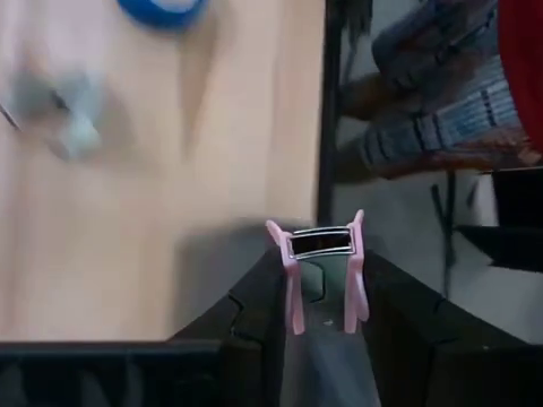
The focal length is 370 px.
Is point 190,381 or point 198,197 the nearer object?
point 190,381

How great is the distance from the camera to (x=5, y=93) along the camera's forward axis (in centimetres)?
22.4

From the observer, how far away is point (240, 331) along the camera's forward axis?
6.1cm

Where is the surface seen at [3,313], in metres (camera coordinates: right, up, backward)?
(-0.163, -0.067, -0.227)

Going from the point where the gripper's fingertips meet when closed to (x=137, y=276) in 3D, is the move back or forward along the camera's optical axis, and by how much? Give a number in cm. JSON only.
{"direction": "forward", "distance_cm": 15.9}

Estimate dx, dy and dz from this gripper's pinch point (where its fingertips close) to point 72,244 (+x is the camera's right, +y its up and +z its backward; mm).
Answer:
(-145, -7, -137)

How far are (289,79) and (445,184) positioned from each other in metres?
1.431

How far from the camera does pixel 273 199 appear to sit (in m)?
0.327

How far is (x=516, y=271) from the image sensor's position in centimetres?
188.4

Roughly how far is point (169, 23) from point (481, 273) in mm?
1867

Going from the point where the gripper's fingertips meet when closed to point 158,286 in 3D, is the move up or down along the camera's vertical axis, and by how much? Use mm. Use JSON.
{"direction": "down", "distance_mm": 42}

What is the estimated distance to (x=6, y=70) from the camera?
0.734ft

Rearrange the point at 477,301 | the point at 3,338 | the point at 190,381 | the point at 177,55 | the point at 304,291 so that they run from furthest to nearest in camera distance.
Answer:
the point at 477,301, the point at 177,55, the point at 3,338, the point at 304,291, the point at 190,381

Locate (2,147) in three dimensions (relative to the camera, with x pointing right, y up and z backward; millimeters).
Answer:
(-161, 34, -224)

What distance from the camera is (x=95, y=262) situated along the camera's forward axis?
0.253 metres

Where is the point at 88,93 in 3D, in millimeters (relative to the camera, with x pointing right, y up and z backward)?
(-121, 73, -247)

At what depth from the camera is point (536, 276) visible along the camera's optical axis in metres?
2.002

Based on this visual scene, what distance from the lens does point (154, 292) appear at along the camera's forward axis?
275mm

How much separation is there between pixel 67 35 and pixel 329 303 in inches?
9.61

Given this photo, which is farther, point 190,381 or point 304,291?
point 304,291

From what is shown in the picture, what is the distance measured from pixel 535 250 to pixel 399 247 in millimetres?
589

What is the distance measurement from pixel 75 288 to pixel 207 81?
0.178 m

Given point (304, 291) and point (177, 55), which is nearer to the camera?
point (304, 291)

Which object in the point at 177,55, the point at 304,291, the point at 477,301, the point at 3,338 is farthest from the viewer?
the point at 477,301

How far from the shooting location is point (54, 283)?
24.1cm

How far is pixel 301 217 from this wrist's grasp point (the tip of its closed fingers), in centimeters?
23.6

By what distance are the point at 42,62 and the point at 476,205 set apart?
5.992 ft
